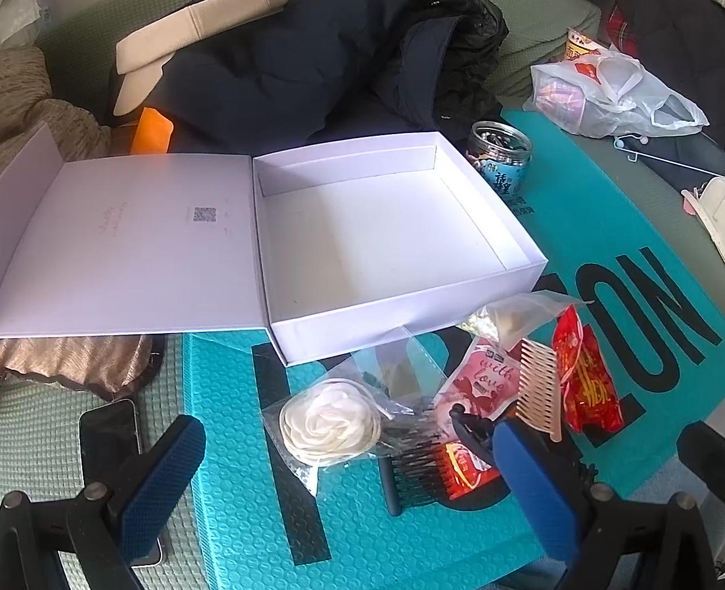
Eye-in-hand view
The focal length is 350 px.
> Camera-to-pink comb at x=540, y=383 range? A rough figure will do.
The camera is 277 mm from the pink comb at x=540, y=383.
> What's the distance to the lidless jar at x=500, y=158 from the camera position? A rough figure will do.
About 388 mm from the camera.
> Distance from the bagged white fabric flower at x=329, y=422 to the teal mailer at x=610, y=265? A rough figure will do.
Approximately 413 mm.
> What's the straight distance from the phone at x=109, y=439 over to the lidless jar at x=500, y=158? A rough figure will do.
Looks like 532 mm.
> Does the gap between the lens and the bagged white fabric flower at x=329, y=422 exceed 300 mm? Write 1 for yes and 0 for no.
0
> How far off is the phone at x=109, y=439 from whoever took this picture? A rough figure will do.
The depth is 242 mm.
